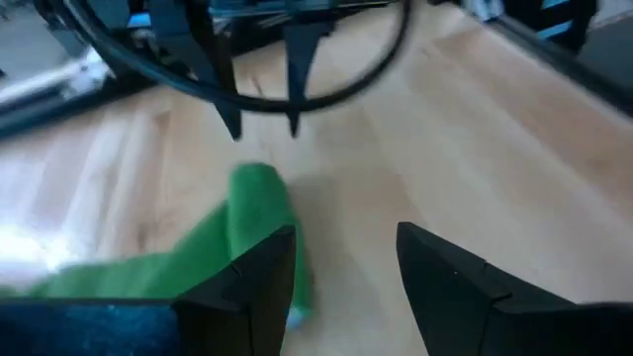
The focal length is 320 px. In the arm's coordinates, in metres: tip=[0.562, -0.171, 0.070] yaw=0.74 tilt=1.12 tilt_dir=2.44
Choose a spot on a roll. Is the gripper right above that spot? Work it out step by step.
Roll: at (259, 203)
Where the gripper would land: (376, 316)
Gap right in the image ≈ -0.059 m
Gap up in the image ≈ 0.060 m
Image right, in the arm's axes = (cos(yaw), sin(yaw)) = (cos(0.74), sin(0.74)) = (0.738, 0.674)
Image up, in the arm's axes = (-sin(yaw), cos(yaw)) = (-0.674, 0.738)
Move = gap right · image right + gap up · image up = -0.059 · (0.738, 0.674) + 0.060 · (-0.674, 0.738) = (-0.084, 0.005) m
Goal = tip + move = (0.562, -0.171) + (-0.084, 0.005) = (0.478, -0.166) m
Distance to move = √((-0.084)² + 0.005²) = 0.084 m
Lined up (within 0.02 m)? 0.084 ≥ 0.02, so no
